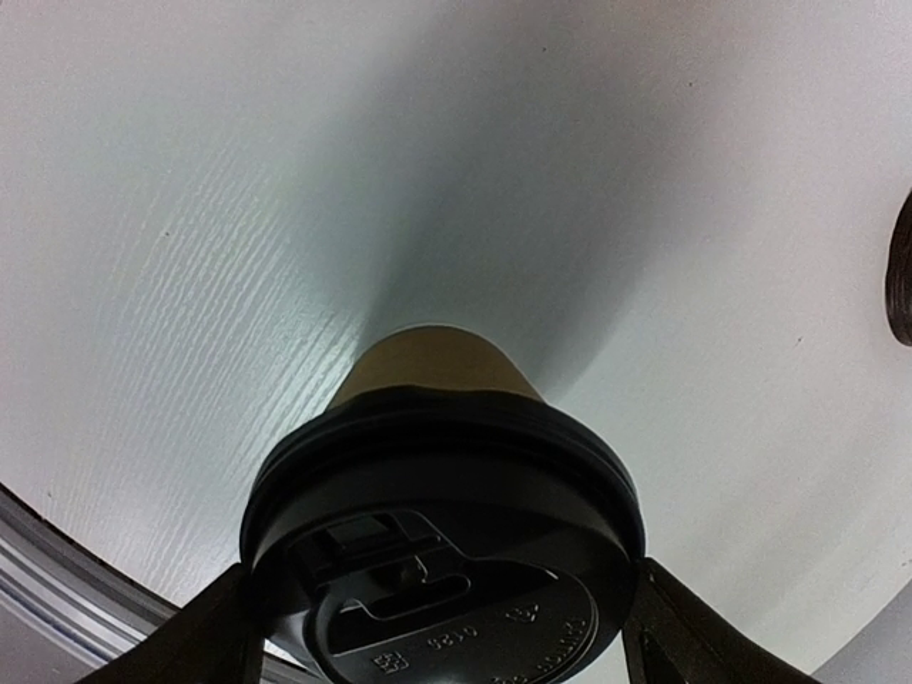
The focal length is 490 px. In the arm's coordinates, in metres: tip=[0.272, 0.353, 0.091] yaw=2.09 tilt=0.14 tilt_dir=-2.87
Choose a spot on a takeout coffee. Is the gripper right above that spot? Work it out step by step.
Takeout coffee: pixel (442, 485)
Spot straight below the gripper: (442, 593)
Gap right in the picture ≈ 0.001 m
Gap up in the picture ≈ 0.035 m
Picture right, in the arm's axes = (cos(yaw), sin(yaw)) = (cos(2.09), sin(2.09)) = (-0.496, 0.868)
Picture up, in the arm's axes = (-sin(yaw), cos(yaw)) = (-0.868, -0.496)
Move = gap right × picture right + gap up × picture up = 0.001 × (-0.496, 0.868) + 0.035 × (-0.868, -0.496) = (-0.031, -0.016) m
New position = tip + move = (0.272, 0.353) + (-0.031, -0.016) = (0.241, 0.337) m
Length of the move = √((-0.031)² + (-0.016)²) = 0.035 m
Lined up (within 0.02 m)? 0.035 ≥ 0.02, so no
